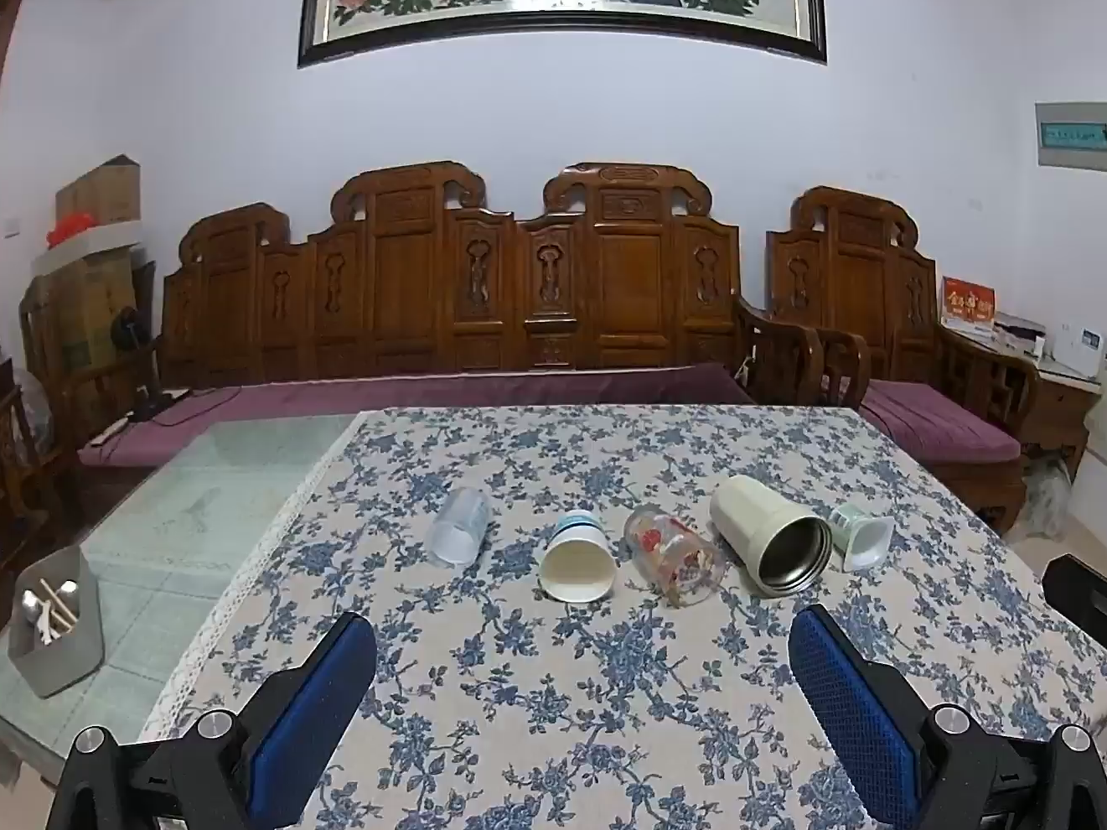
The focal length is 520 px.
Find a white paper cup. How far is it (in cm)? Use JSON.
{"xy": [577, 566], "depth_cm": 47.3}
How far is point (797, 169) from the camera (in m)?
1.42
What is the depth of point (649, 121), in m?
1.37
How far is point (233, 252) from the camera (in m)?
1.42
